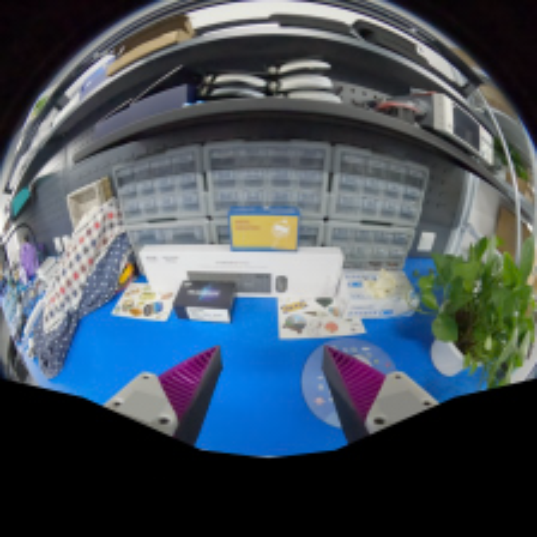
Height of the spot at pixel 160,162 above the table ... 355 mm.
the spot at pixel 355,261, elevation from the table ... 75 mm.
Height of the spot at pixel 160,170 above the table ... 333 mm.
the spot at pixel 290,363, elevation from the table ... 0 mm.
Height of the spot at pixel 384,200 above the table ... 260 mm.
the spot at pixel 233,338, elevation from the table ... 0 mm.
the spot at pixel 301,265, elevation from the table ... 106 mm.
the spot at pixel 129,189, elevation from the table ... 300 mm.
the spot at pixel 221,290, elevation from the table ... 52 mm.
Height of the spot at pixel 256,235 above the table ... 180 mm.
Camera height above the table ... 388 mm.
